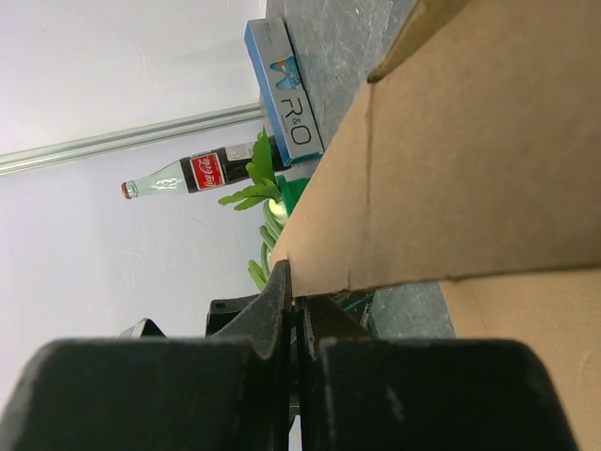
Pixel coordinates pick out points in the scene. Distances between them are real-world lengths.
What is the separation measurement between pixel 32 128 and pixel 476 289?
79.8cm

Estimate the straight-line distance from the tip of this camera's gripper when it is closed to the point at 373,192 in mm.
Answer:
81

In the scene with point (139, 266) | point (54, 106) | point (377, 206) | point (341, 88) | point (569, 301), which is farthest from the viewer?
point (139, 266)

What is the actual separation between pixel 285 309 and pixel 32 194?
0.85 metres

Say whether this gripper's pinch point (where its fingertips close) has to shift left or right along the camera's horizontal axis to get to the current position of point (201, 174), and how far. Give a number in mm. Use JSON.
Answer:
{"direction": "left", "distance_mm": 155}

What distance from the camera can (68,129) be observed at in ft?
2.37

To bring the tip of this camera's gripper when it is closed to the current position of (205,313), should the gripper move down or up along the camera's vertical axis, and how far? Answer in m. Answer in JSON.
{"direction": "down", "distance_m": 0.159}

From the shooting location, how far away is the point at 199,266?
764 mm

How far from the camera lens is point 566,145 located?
4.0 centimetres

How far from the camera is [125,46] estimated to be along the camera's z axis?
0.57 m

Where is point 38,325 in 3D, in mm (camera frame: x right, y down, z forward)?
(-501, 192, 700)

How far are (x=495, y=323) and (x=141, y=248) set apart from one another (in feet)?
2.29

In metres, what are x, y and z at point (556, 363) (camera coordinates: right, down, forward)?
(0.131, 0.070, 0.185)

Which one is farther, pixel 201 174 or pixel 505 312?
pixel 201 174

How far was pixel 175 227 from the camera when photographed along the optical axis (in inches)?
30.50

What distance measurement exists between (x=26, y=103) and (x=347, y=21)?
590 millimetres

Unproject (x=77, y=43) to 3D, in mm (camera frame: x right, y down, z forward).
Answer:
(-327, -269, 536)

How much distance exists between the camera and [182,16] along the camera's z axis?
548 millimetres

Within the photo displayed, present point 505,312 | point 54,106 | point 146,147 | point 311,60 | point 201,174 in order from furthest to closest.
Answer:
point 146,147 > point 54,106 > point 201,174 > point 311,60 > point 505,312

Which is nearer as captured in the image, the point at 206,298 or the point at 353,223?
the point at 353,223

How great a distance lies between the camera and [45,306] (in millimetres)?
709

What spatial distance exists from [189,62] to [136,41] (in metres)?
0.10

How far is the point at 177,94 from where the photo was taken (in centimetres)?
72.6

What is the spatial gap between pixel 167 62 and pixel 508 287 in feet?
2.08

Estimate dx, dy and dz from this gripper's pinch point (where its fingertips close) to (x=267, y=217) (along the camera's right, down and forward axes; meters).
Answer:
(-0.043, -0.030, 0.376)

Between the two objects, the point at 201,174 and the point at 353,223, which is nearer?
the point at 353,223

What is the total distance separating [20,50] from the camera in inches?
20.40
